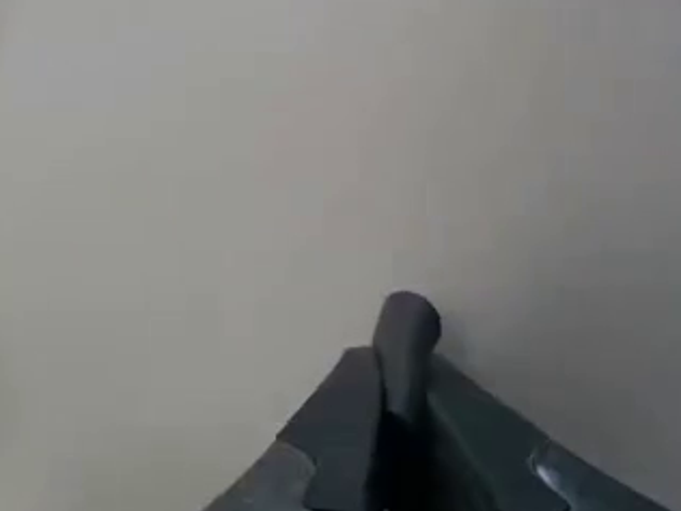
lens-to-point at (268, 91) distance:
127 mm
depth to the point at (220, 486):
114 mm
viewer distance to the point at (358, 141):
122 mm
